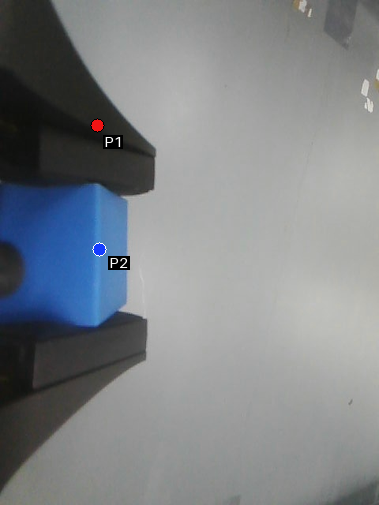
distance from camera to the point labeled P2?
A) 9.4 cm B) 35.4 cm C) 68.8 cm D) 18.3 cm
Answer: A
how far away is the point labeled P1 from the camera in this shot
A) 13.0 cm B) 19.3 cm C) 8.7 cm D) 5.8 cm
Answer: C
